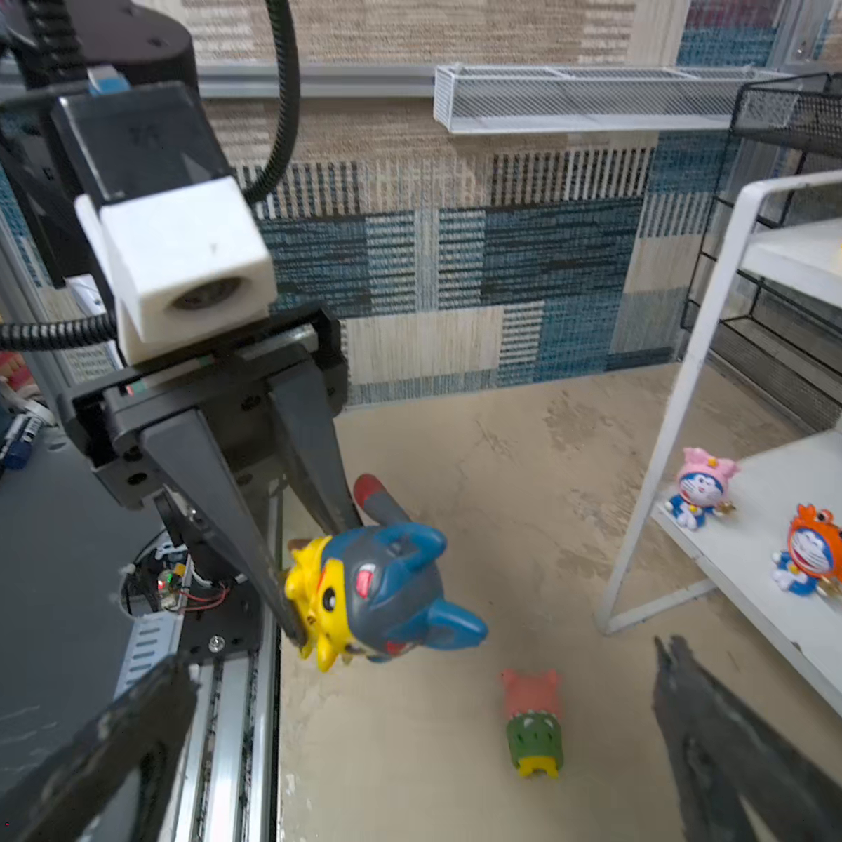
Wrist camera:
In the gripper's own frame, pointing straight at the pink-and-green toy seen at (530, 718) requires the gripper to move down.
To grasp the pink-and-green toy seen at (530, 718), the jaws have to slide right.
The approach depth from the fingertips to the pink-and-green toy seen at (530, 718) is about 15.4 centimetres.
